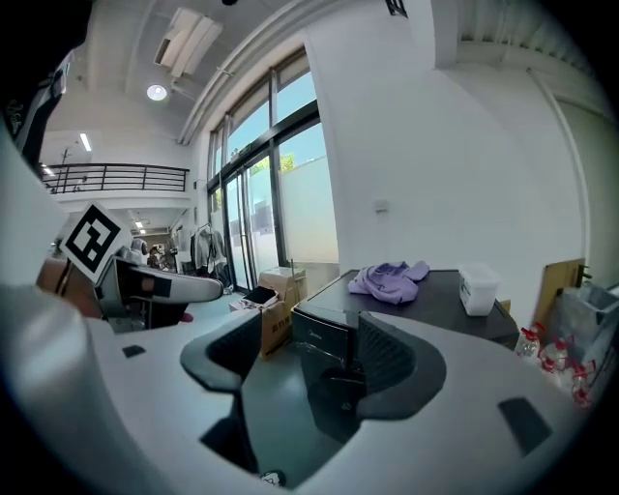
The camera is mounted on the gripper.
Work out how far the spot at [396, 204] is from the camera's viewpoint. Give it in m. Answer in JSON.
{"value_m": 0.918}
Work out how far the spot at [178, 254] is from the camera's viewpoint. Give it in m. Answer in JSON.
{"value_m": 2.994}
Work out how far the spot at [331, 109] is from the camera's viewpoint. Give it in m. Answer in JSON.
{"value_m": 1.072}
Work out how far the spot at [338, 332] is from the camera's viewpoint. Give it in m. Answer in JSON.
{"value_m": 0.315}
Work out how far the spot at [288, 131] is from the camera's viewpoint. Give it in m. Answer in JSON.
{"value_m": 1.731}
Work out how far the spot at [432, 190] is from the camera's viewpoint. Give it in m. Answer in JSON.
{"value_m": 0.766}
